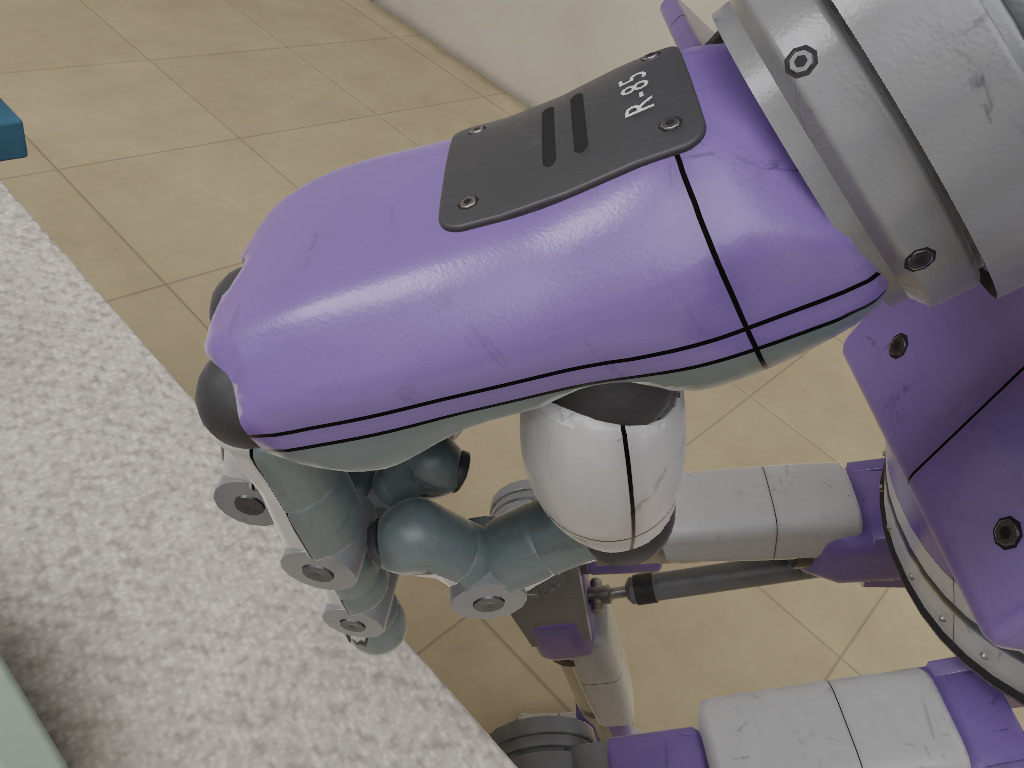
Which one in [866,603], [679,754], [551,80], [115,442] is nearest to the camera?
[115,442]

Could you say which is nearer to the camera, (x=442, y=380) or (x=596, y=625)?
(x=442, y=380)

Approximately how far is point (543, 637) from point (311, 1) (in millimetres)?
2512

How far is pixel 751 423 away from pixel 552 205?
158.3 centimetres

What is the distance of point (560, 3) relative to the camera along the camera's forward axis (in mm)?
2261

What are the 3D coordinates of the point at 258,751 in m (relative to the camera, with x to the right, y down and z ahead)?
(-0.077, 0.112, 0.241)

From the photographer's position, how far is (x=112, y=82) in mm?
1921

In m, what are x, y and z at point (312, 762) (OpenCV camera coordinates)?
(-0.061, 0.117, 0.243)

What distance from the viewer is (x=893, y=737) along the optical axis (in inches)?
19.87

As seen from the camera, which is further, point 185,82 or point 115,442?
point 185,82

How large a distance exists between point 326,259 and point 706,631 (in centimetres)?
120.8

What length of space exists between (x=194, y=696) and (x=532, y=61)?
95.01 inches

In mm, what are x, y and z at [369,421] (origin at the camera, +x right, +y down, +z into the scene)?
(-21, 6, 117)

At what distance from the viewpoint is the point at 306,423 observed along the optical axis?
11.8 cm

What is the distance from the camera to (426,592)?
1.13 metres

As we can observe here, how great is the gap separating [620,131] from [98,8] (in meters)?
2.58

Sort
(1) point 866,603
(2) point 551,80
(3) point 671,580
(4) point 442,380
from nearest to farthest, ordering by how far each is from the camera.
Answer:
1. (4) point 442,380
2. (3) point 671,580
3. (1) point 866,603
4. (2) point 551,80

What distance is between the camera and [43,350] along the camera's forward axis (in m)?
0.33

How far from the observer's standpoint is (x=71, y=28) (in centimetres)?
206.2

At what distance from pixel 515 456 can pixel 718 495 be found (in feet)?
2.40

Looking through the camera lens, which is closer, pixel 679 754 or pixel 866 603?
pixel 679 754

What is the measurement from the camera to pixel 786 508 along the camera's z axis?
642 mm

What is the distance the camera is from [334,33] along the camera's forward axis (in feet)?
8.16
